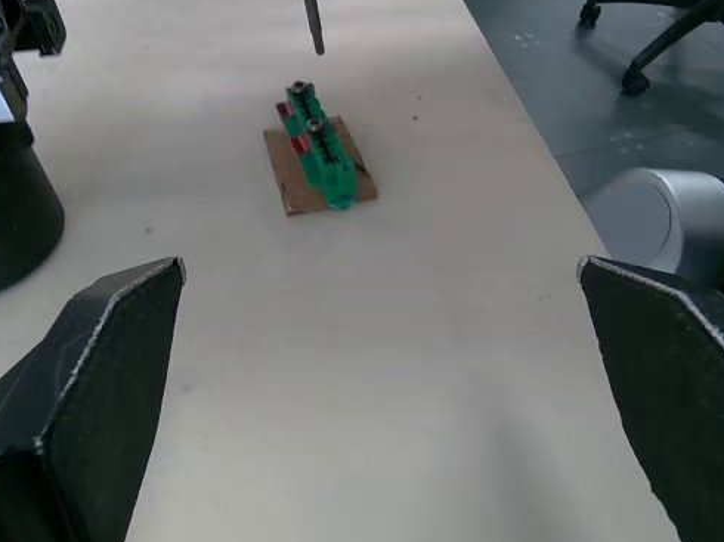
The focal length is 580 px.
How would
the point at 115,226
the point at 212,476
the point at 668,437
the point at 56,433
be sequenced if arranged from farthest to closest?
the point at 115,226 > the point at 212,476 > the point at 668,437 > the point at 56,433

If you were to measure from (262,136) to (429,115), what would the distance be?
0.193ft

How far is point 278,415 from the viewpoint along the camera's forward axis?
13.5 centimetres

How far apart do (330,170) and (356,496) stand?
8.6 centimetres

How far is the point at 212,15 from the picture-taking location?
0.247 meters

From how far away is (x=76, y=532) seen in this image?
0.062m

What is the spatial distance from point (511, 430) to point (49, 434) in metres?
0.103

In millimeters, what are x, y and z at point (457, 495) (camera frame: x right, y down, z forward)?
(20, 47, 126)

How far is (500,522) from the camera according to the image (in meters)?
0.123

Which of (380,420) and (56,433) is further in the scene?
(380,420)

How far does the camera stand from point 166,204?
17.6cm

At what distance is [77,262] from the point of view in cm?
16.2

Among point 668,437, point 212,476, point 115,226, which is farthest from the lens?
point 115,226

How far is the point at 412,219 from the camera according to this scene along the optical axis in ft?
0.572

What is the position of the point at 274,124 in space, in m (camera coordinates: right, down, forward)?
(-0.031, -0.051, 0.200)

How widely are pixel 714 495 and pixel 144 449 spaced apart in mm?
72

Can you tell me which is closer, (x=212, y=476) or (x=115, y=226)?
(x=212, y=476)

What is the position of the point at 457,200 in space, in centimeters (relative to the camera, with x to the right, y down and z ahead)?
(2.9, -2.2, 17.9)

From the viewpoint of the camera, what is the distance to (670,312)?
0.078 metres

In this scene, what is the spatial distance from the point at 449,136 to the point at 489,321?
2.91 inches

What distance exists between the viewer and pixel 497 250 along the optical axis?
0.168 metres

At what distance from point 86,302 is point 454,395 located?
0.091 metres
